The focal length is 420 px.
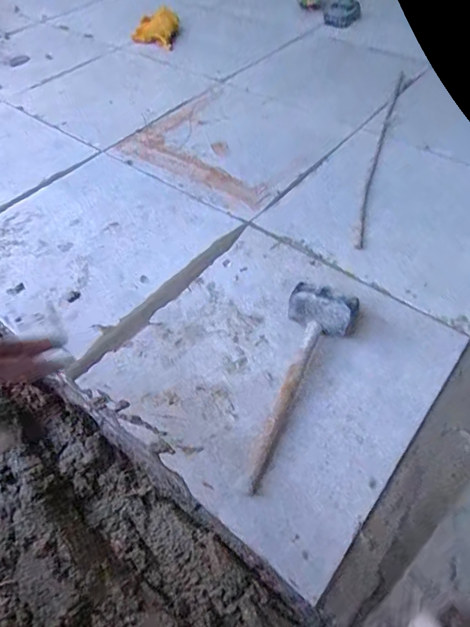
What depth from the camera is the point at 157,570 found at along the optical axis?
0.462 meters

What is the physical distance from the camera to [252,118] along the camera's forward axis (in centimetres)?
99.8

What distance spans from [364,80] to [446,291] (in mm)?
703

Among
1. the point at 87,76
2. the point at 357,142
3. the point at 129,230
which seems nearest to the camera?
the point at 129,230

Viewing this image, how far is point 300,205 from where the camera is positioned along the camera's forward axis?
0.782 meters

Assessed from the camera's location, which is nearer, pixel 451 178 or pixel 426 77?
pixel 451 178

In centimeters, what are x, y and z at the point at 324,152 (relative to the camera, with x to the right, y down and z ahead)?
(18.9, -34.0, 88.8)

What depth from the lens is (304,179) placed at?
32.99 inches

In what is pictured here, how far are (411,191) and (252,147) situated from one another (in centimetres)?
34.7

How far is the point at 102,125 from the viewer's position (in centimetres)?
111.1

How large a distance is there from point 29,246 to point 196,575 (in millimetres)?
600

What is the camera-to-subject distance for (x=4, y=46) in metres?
1.477

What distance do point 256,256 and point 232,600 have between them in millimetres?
482

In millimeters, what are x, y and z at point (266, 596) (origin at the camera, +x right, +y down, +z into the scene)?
(32, 287, 426)

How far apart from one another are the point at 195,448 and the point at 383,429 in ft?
0.756

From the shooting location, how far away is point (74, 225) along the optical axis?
31.09 inches

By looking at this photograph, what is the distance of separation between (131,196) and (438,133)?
0.687 metres

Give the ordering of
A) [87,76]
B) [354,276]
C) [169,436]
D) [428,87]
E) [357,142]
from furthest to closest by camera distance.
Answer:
[87,76]
[428,87]
[357,142]
[354,276]
[169,436]

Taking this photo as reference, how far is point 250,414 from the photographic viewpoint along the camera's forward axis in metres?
0.528

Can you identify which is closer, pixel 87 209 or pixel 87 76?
pixel 87 209

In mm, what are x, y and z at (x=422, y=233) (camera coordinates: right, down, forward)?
(321, -137, 720)

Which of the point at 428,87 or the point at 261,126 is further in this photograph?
the point at 428,87

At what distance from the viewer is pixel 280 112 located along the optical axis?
99.3 centimetres
